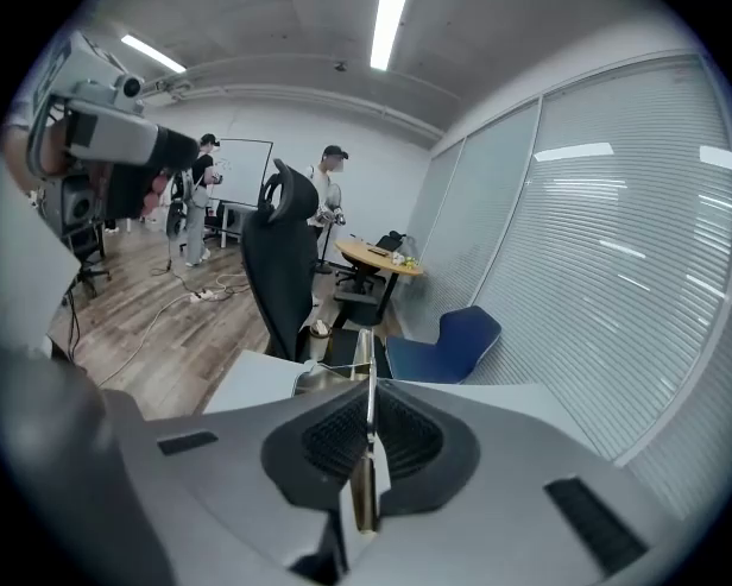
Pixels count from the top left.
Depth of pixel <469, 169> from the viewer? 1.3 m.
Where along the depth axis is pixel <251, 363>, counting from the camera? 0.3 m.
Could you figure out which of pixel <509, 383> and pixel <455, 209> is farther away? Pixel <455, 209>.
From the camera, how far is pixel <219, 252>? 2.4 m.
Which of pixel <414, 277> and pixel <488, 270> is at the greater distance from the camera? Pixel <414, 277>.
